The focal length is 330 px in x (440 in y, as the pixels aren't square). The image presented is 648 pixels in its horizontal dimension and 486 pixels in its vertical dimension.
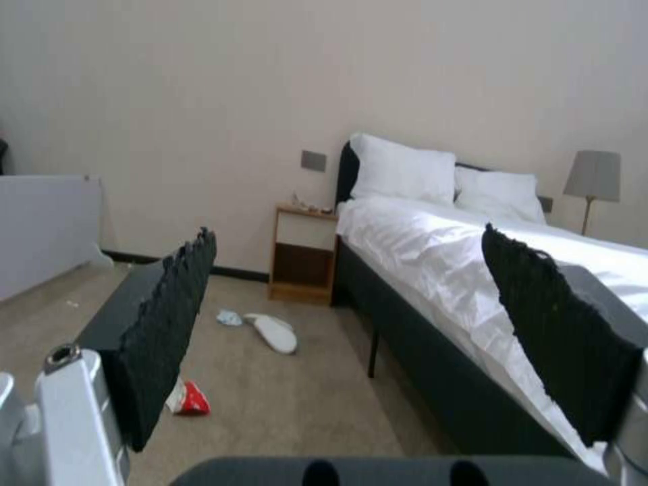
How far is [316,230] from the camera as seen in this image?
201.4 centimetres

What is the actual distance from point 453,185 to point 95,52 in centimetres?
234.8

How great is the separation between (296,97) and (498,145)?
1.535m

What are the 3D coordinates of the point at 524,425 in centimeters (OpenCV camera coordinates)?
(35.3, 24.3, 57.5)

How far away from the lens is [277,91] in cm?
216.5

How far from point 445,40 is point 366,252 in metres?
1.500

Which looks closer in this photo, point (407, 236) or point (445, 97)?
point (407, 236)

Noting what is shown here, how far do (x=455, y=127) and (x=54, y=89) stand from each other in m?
2.612

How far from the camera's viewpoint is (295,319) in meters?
1.834

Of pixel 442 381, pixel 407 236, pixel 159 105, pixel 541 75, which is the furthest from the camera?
pixel 541 75

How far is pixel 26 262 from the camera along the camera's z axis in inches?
57.38

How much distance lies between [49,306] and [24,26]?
4.370ft

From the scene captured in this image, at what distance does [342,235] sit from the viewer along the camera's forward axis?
73.69 inches

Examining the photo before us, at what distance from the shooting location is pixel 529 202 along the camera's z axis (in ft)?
7.562

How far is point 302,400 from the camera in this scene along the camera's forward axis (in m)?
1.186

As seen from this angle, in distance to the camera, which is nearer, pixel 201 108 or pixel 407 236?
pixel 407 236

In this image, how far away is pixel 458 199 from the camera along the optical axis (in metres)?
2.257

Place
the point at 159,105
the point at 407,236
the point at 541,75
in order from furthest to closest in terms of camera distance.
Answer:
the point at 541,75
the point at 159,105
the point at 407,236

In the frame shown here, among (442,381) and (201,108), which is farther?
(201,108)

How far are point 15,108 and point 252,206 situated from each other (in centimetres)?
142.2

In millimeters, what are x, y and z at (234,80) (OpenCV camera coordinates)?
(-586, -787, 2111)

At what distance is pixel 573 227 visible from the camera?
2691mm

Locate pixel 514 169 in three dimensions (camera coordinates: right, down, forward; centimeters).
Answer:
(147.0, -42.5, 252.5)
